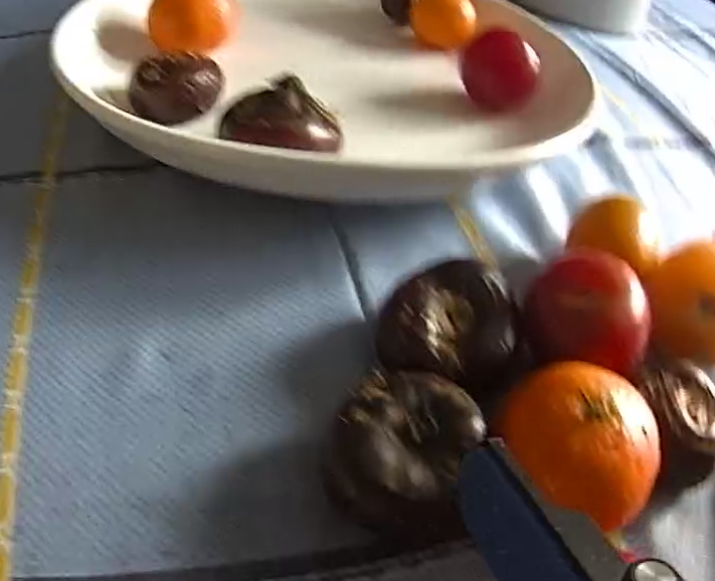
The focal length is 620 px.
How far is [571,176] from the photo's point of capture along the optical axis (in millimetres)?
270

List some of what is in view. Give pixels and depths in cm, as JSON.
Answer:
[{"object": "blue checked tablecloth", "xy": [117, 337], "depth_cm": 17.3}]

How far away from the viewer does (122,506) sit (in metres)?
0.138

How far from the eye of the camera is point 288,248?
0.210m

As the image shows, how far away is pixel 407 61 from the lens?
0.317 meters

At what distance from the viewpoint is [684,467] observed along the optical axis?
152mm

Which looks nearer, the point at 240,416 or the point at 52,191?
the point at 240,416

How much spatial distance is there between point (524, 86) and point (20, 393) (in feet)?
0.788

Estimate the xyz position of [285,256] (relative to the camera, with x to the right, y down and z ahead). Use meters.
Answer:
(-0.024, -0.011, 0.207)

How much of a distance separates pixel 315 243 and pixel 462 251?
53 millimetres

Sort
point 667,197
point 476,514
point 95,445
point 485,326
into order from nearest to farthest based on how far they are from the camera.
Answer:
point 476,514 → point 95,445 → point 485,326 → point 667,197

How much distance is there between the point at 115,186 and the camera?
0.727 ft

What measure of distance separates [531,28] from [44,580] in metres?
0.338

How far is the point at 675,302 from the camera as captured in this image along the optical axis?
0.609 ft

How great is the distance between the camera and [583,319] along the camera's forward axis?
6.38 inches

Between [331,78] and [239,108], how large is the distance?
0.095 meters

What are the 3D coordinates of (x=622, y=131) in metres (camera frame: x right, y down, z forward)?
(0.152, -0.085, 0.315)

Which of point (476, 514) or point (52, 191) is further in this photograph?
point (52, 191)
